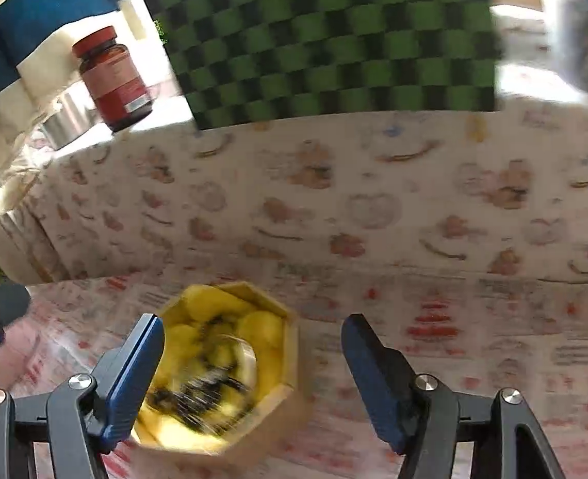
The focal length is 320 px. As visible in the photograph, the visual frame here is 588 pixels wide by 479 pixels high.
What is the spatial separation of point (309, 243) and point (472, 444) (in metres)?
0.19

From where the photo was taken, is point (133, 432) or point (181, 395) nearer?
point (133, 432)

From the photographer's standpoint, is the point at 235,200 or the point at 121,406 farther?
the point at 235,200

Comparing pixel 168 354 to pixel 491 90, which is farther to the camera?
pixel 168 354

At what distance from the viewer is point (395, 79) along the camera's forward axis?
5.10 inches

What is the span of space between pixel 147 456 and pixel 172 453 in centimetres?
4.9

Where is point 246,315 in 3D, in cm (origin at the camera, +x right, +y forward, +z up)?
(-3.1, 20.5, -5.1)

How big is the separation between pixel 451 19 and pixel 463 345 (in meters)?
0.19

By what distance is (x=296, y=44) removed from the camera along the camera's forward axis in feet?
0.42

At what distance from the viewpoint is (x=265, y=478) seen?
14.2 centimetres

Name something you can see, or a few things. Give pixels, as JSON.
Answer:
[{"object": "bangle", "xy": [246, 355]}]

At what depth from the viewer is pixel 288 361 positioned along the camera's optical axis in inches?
6.25

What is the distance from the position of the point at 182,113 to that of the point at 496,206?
0.24 m

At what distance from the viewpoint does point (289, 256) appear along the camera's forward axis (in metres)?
0.28

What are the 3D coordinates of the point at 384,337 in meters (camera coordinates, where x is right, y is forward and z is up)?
(0.064, 0.209, -0.068)

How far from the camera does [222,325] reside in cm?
21.5

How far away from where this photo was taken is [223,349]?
0.20 m

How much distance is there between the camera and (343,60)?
0.426 feet
